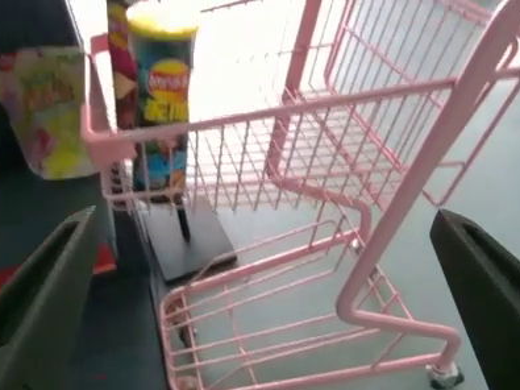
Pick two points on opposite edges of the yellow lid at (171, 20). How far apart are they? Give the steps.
Physical size ≈ 6.2 cm
Endpoints: (128, 20), (198, 20)
Size in pixels = 198 − 128 = 70 px
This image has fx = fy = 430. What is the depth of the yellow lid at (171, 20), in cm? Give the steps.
Distance = focal length × physical size / size in pixels = 430 × 6.2 / 70 = 38.1 cm
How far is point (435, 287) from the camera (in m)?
1.17
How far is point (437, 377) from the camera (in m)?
0.93
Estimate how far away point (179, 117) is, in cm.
44.6
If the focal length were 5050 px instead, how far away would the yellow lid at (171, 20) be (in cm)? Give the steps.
Distance = focal length × physical size / size in pixels = 5050 × 6.2 / 70 = 447.3 cm
